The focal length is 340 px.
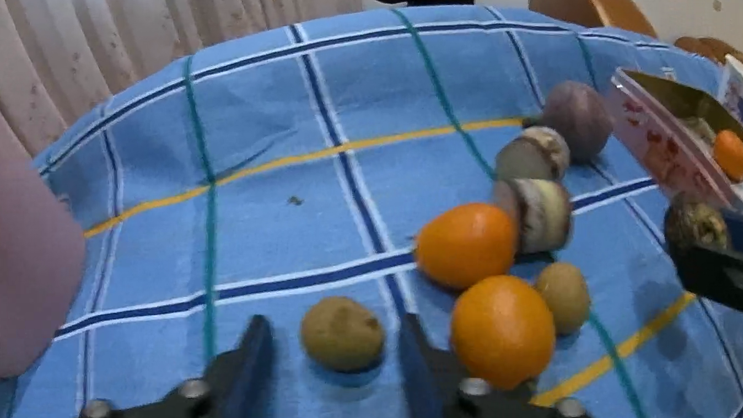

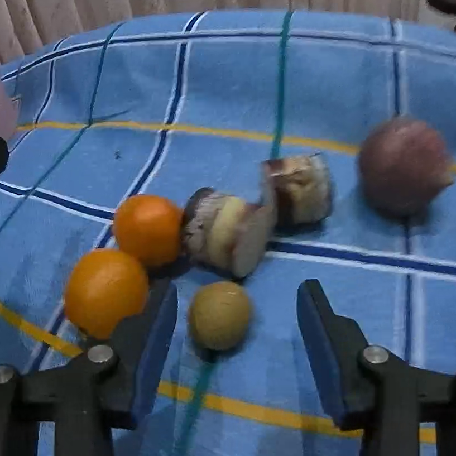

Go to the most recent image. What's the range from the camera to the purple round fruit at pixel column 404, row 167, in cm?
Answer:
That's 14 cm.
